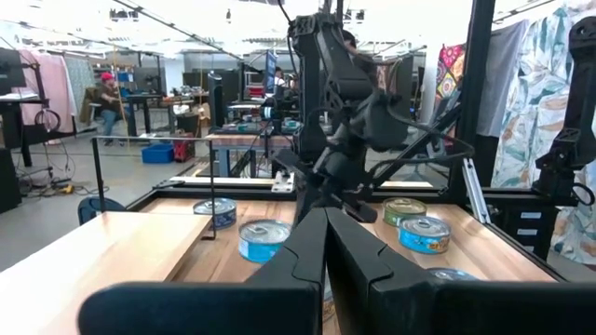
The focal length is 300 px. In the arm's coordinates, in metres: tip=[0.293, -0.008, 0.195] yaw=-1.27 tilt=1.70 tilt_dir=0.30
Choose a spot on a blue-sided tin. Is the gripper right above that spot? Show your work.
Blue-sided tin: at (425, 233)
Going straight down, the gripper lands: below the picture
Gap right in the picture ≈ 0.197 m
Gap up in the picture ≈ 0.361 m
Picture right, in the arm's axes = (cos(yaw), sin(yaw)) = (cos(-1.27), sin(-1.27)) = (0.296, -0.955)
Picture up, in the arm's axes = (-sin(yaw), cos(yaw)) = (0.955, 0.296)
Move = gap right * picture right + gap up * picture up = 0.197 * (0.296, -0.955) + 0.361 * (0.955, 0.296) = (0.403, -0.081) m
Target = tip + move = (0.293, -0.008) + (0.403, -0.081) = (0.696, -0.089) m
Length of the move = sqrt(0.403^2 + (-0.081)^2) = 0.411 m
Lined up (within 0.02 m)? 0.411 >= 0.02, so no
